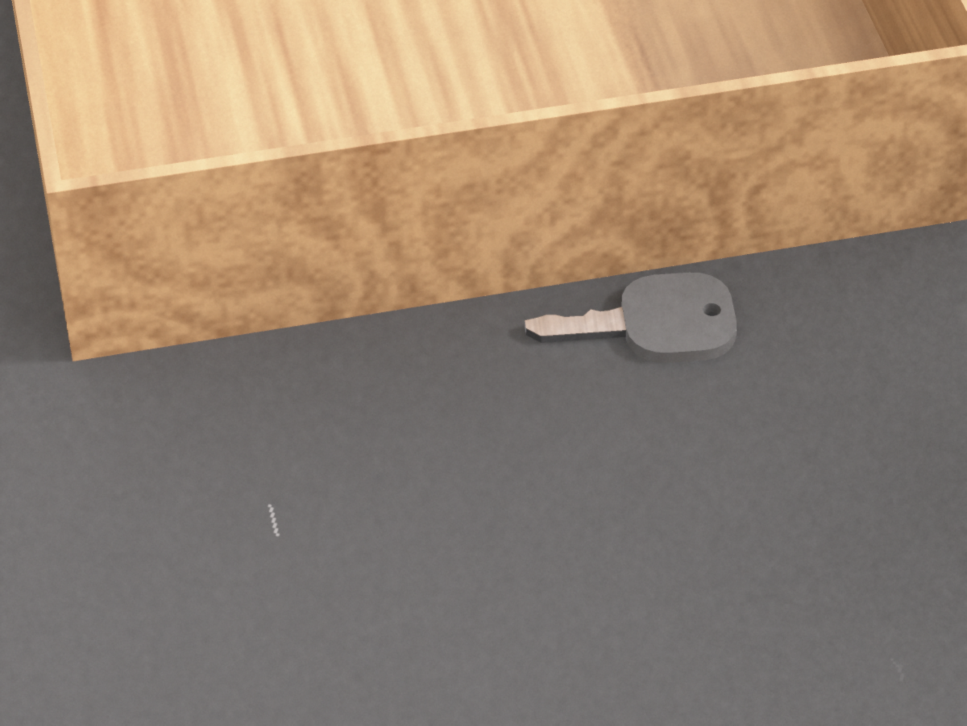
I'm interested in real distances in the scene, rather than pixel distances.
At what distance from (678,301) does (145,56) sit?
0.149 m

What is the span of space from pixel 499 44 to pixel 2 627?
0.661ft

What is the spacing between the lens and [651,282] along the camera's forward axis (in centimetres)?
64.6

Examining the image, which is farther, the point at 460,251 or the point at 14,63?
the point at 14,63

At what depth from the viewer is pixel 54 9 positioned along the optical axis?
0.714m

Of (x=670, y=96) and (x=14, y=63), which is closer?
(x=670, y=96)

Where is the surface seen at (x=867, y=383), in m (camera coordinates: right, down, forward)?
(0.082, 0.004, 0.629)

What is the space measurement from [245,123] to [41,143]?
8.3 centimetres

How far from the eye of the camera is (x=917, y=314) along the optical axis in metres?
0.643

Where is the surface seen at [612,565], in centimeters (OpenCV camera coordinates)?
(2.6, 4.1, 59.4)

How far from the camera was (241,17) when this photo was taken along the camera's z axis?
2.333ft

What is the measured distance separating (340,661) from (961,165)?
18.4 cm

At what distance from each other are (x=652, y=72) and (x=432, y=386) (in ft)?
0.367

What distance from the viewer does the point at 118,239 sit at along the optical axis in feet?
2.010

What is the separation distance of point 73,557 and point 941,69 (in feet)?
0.691

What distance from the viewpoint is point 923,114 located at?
0.638m

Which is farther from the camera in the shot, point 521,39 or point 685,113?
point 521,39

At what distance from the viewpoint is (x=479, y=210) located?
2.065 feet

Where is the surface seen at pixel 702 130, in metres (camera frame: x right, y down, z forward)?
(0.047, -0.050, 0.627)

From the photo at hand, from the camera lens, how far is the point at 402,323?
642mm

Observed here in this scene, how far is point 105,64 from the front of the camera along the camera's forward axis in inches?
27.53
